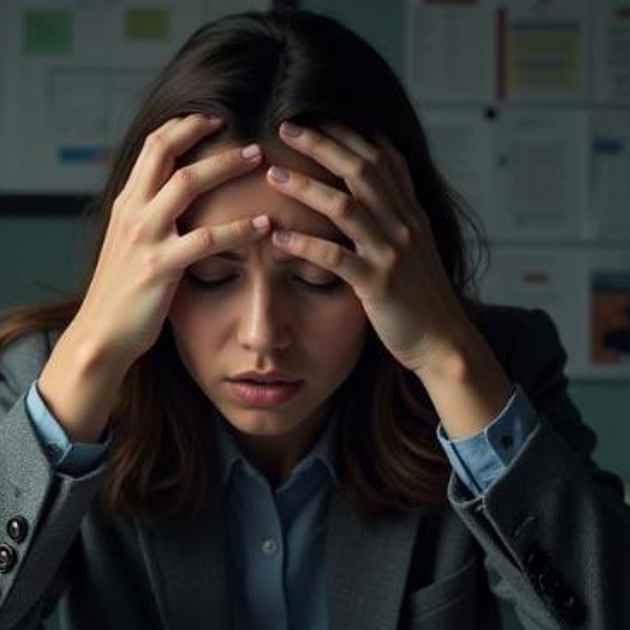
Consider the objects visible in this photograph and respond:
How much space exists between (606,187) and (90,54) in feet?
3.63

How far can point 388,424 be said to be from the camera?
4.74 ft

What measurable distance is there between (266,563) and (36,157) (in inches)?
71.8

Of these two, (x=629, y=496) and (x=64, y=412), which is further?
(x=629, y=496)

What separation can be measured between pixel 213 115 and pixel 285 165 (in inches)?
3.9

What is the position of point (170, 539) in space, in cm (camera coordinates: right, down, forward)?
(-13, 21, 138)

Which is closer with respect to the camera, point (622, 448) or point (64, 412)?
point (64, 412)

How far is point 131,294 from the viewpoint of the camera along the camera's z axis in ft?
4.01

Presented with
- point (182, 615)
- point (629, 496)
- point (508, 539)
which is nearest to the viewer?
point (508, 539)

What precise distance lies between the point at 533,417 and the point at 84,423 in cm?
36

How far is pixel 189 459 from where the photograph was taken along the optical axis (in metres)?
1.41

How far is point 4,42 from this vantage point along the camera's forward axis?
3080mm

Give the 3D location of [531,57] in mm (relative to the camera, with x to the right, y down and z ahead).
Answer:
(448, -533, 3123)

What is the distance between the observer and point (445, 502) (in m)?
1.41

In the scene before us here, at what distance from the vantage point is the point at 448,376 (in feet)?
4.01

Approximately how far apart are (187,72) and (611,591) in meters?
0.62

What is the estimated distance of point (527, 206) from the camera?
313cm

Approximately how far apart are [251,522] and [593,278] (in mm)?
1825

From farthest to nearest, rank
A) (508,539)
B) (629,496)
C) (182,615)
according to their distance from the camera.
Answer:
(629,496) → (182,615) → (508,539)

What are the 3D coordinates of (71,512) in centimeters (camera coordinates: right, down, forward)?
(-19, 16, 117)

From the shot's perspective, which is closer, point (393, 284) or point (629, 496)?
point (393, 284)

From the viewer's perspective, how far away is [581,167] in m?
3.13

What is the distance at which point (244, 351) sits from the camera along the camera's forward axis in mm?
1260
